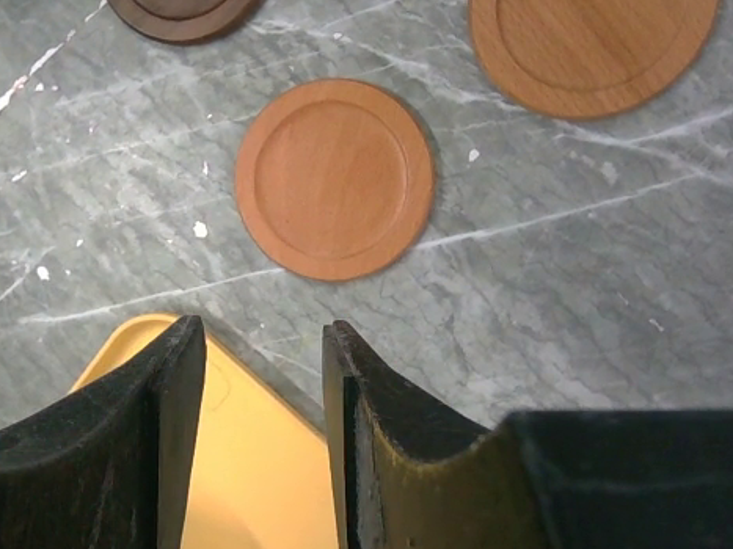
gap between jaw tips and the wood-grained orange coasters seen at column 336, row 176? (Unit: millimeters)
Approx. 138 millimeters.

